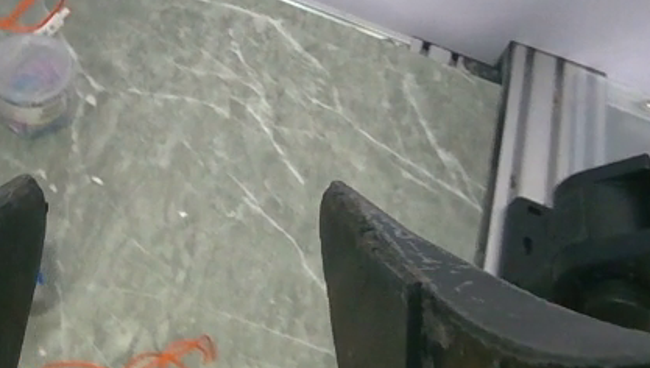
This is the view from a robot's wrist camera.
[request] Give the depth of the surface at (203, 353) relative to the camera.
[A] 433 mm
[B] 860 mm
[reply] [A]
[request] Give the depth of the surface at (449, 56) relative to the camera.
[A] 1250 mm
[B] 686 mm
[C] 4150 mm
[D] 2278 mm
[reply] [B]
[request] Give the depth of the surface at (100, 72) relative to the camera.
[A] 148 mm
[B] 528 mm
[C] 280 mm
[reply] [B]
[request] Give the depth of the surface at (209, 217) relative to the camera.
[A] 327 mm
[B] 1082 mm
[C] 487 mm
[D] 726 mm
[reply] [C]
